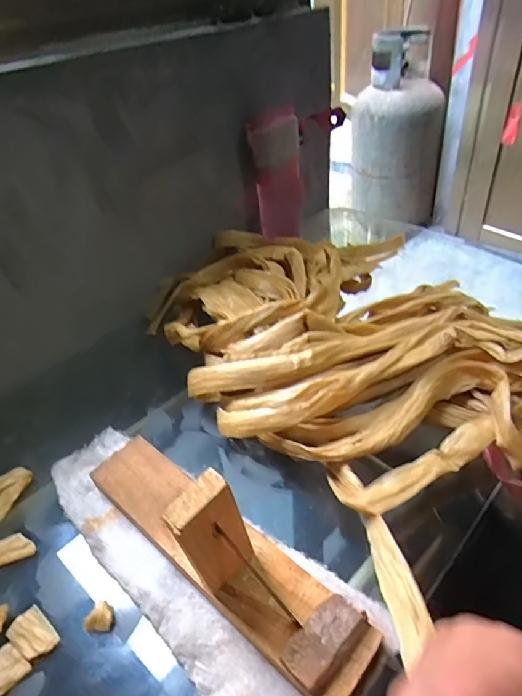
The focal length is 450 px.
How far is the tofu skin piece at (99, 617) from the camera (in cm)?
33.8
